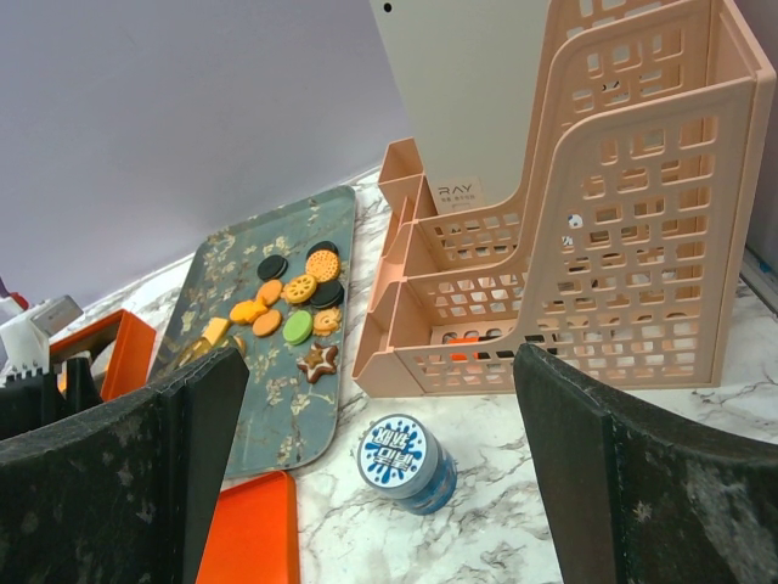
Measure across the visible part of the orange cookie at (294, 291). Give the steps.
Actual size ≈ 4.9 cm
Edges: (283, 297), (316, 281)
Size in pixels = √((316 - 283)² + (297 - 281)²) = 37 px
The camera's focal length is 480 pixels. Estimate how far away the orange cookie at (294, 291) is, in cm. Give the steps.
Distance = focal length × actual size / size in pixels = 480 × 4.9 / 37 = 63.6 cm
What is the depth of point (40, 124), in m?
0.658
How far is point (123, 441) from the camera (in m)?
0.086
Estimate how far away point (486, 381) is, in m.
0.437
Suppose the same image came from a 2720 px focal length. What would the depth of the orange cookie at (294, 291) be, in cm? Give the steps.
Distance = focal length × actual size / size in pixels = 2720 × 4.9 / 37 = 360.2 cm
